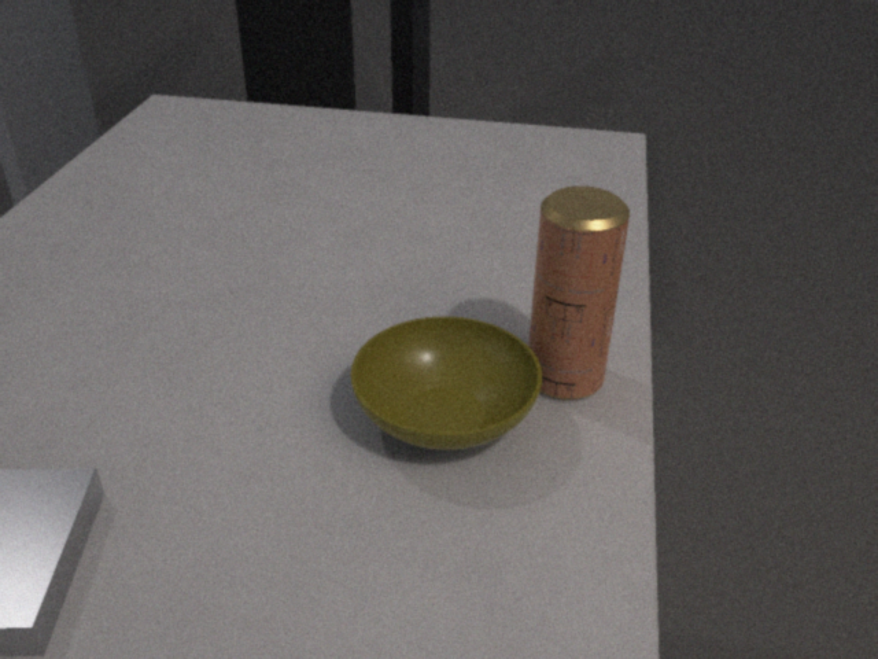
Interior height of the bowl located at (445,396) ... 35 millimeters
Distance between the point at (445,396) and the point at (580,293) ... 117 millimeters
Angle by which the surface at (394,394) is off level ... 33 deg
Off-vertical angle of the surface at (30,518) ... 90 deg
